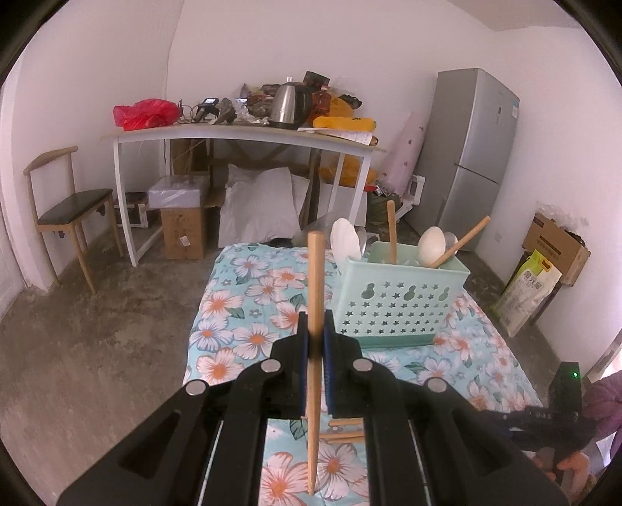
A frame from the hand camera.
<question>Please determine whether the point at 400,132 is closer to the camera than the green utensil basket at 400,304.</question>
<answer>No.</answer>
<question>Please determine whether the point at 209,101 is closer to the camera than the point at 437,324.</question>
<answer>No.</answer>
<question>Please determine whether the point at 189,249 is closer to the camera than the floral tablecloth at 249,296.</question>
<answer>No.</answer>
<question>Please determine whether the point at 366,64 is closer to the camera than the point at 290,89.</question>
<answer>No.</answer>
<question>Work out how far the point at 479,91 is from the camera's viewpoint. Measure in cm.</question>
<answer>Approx. 107.3 cm.</answer>
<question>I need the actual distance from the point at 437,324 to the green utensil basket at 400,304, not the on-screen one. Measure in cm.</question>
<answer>Approx. 9.6 cm.</answer>
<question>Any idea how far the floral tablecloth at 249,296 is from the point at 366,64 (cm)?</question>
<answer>Approx. 212.5 cm.</answer>
